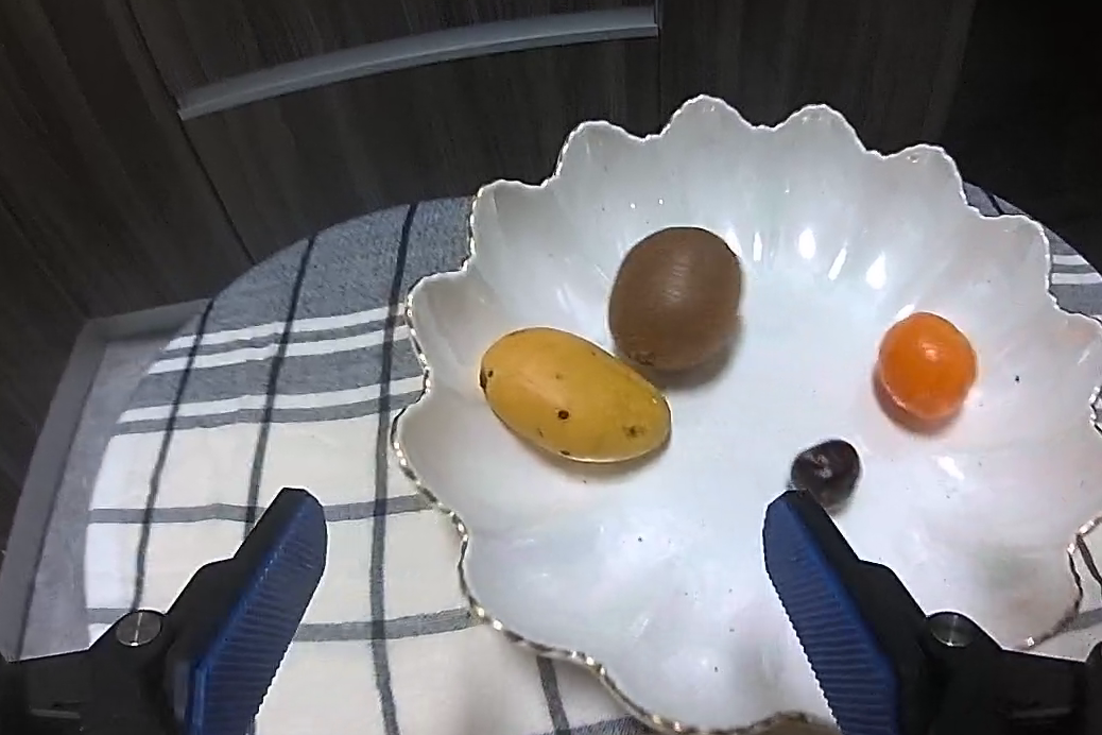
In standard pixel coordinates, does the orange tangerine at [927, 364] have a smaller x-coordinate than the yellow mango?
no
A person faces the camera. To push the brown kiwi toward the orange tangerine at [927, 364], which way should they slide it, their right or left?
left
